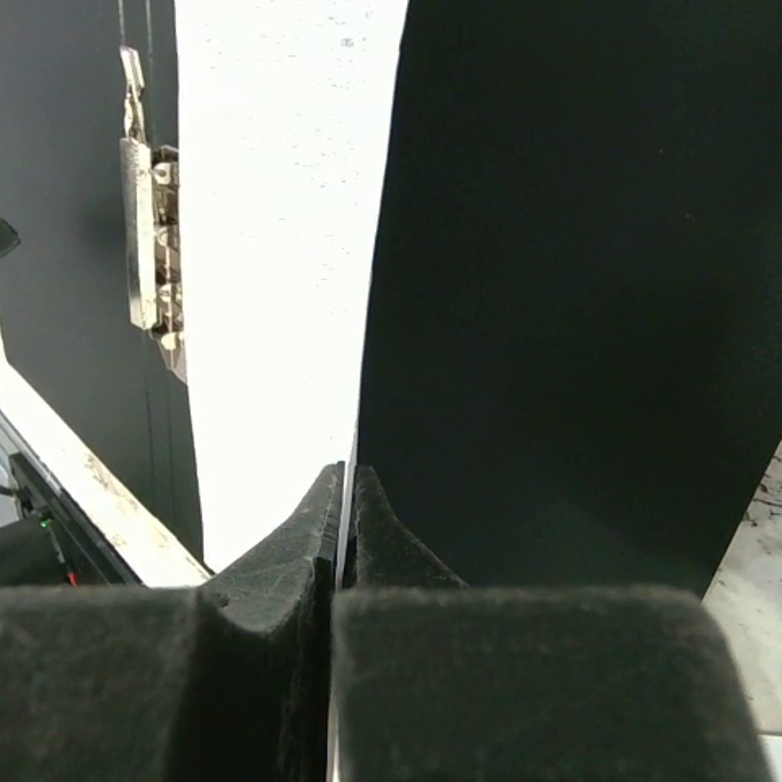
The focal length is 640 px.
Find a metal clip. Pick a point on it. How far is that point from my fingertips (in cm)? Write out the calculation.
Where the fingertips would meet: pixel (353, 479), depth ≈ 14.9 cm
Metal clip: pixel (147, 170), depth ≈ 22.3 cm
Ahead = object depth - fingertip depth = 22.3 - 14.9 = 7.4 cm
Right of the fingertips ≈ -7.5 cm
Down from the fingertips ≈ -9.9 cm
Total distance = √(ahead² + right² + down²) = √(7.4² + (-7.5)² + (-9.9)²) = 14.5 cm
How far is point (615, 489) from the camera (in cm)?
14.9
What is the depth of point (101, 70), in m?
0.262
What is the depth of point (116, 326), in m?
0.324
